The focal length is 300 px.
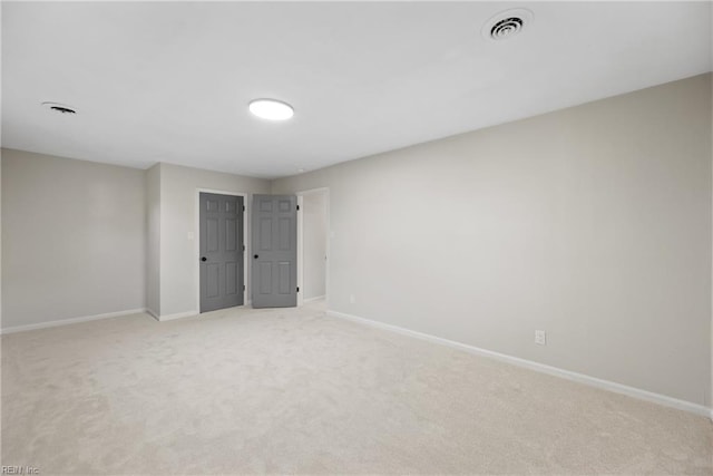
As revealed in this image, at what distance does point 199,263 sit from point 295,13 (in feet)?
14.5

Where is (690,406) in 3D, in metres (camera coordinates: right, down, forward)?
(2.40, 1.21, 2.17)

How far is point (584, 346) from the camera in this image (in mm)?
2609

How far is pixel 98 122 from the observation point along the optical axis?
300 centimetres

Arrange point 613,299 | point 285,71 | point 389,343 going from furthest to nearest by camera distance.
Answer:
point 389,343 → point 613,299 → point 285,71

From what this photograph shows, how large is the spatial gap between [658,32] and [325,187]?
392 centimetres

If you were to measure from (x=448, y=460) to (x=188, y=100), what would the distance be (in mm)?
3191

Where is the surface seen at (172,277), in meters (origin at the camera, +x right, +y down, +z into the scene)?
(-2.85, 0.60, 4.68)

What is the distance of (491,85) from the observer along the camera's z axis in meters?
2.29

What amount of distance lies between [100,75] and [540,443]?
3.80 meters

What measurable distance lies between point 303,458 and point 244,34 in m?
2.44

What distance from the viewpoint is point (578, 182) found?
8.66ft

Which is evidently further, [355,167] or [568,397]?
[355,167]

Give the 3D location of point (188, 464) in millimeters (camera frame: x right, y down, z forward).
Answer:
(-932, 1257, 1682)

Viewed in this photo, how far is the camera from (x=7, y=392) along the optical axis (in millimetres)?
2414

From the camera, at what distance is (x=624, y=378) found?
7.98ft

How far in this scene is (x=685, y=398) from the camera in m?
2.20

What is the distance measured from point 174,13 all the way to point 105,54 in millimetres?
713

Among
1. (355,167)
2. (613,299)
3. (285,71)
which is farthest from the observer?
(355,167)

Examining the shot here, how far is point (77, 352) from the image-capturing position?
328 centimetres

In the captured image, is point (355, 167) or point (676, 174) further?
point (355, 167)

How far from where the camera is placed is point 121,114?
2805 mm
